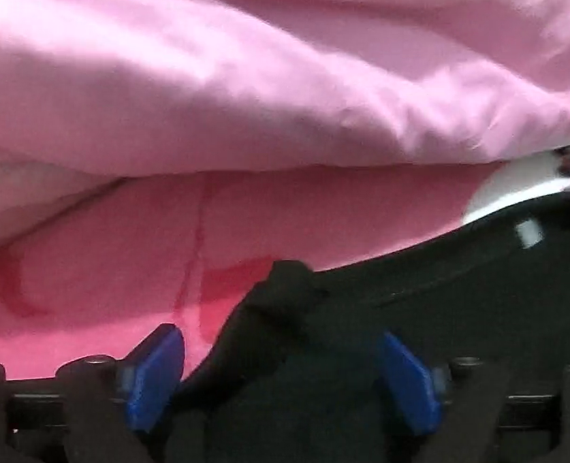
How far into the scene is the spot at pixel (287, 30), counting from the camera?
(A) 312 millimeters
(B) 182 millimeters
B
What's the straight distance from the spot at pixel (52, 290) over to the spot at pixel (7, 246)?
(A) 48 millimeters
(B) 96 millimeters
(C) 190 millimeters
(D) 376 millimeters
A
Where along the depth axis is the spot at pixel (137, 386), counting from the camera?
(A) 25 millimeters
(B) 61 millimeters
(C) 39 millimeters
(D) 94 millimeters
D
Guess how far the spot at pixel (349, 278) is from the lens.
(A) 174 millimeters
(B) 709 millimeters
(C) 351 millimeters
A
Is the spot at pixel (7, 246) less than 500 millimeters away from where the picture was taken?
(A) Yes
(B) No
A
